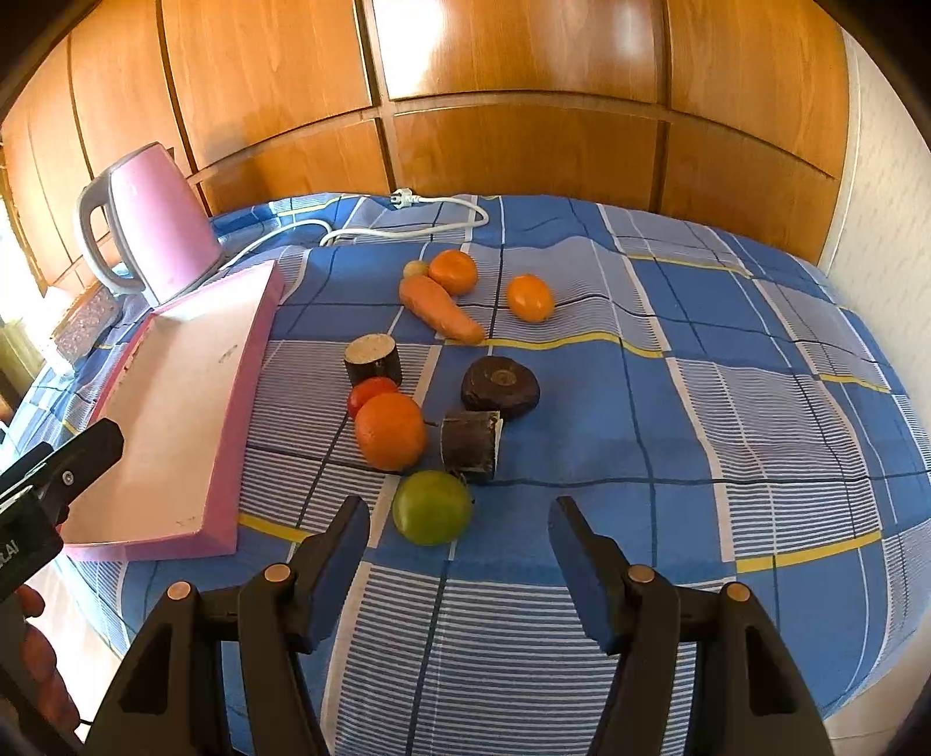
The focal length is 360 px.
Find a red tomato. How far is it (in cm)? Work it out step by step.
Position in the image: (379, 384)
Edges: (346, 407), (390, 379)
Size in the image = sqrt((390 - 346)**2 + (407 - 379)**2) = 52 px
Actual size ~ 3.0 cm
Distance from the camera = focal length * actual size / size in the image = 360 * 3.0 / 52 = 20.8 cm
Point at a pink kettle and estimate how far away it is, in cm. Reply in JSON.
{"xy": [169, 248], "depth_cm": 32.6}
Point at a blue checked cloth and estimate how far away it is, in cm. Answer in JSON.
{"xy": [722, 418], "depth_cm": 17.9}
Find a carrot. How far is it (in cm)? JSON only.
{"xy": [422, 295], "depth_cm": 25.9}
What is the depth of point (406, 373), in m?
0.233
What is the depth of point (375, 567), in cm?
14.5
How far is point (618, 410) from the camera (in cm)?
19.2
